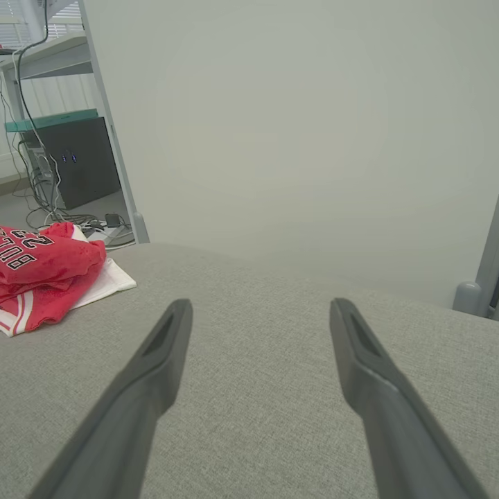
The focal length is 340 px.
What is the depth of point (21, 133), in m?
1.833
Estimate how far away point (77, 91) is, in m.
2.834
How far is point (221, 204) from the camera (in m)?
0.909
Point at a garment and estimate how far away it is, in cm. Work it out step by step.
Position in the image: (10, 293)
Opposite edges: (11, 335), (14, 229)
Span in the image = sqrt((14 - 11)**2 + (335 - 229)**2) = 106 px
True span ~ 11.8 cm
Distance = focal length * true span / span in the image = 340 * 11.8 / 106 = 37.8 cm
